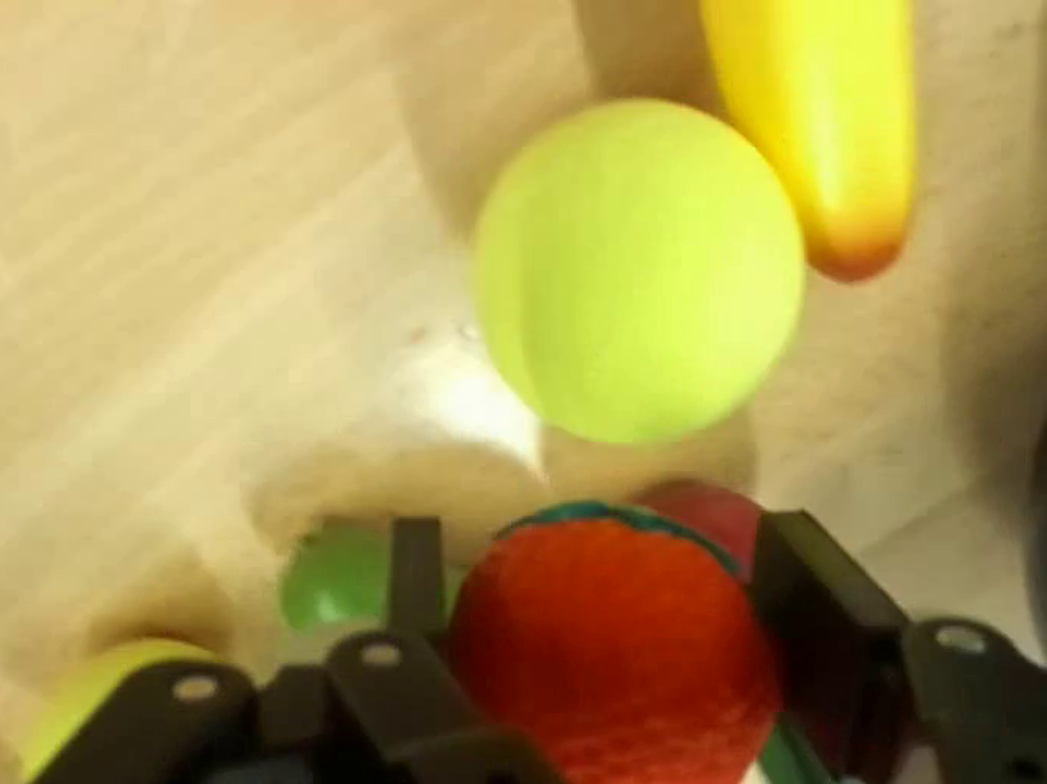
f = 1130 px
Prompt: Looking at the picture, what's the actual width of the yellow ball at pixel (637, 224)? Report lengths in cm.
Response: Probably around 5.8 cm.

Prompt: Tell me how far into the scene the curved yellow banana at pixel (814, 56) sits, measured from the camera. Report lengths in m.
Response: That's 0.186 m.

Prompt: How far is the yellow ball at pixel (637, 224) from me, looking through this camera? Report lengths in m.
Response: 0.189 m.

